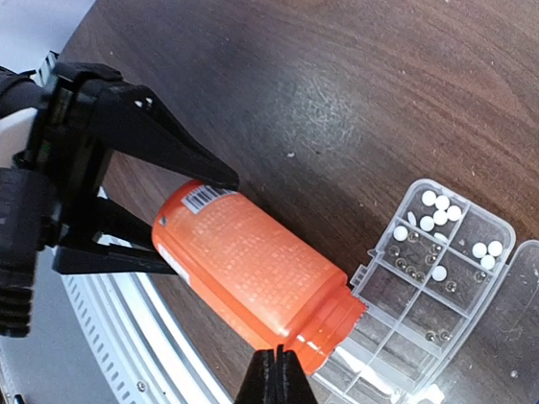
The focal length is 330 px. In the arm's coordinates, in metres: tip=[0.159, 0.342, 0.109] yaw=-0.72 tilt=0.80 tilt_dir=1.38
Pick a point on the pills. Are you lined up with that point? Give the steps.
Pills: at (438, 212)
Going straight down, the gripper lands at: (312, 342)
Gap right in the picture: about 0.053 m
Gap up in the picture: about 0.056 m
Picture right, in the arm's axes = (cos(yaw), sin(yaw)) = (cos(-0.72), sin(-0.72)) = (0.752, -0.659)
Picture up, in the arm's axes = (-sin(yaw), cos(yaw)) = (0.659, 0.752)
Move = gap right * picture right + gap up * picture up = 0.053 * (0.752, -0.659) + 0.056 * (0.659, 0.752) = (0.077, 0.007) m
Goal = tip + move = (0.159, 0.342) + (0.077, 0.007) = (0.236, 0.349) m
Length of the move = sqrt(0.077^2 + 0.007^2) = 0.077 m
Lined up (within 0.02 m)? 0.077 >= 0.02, so no
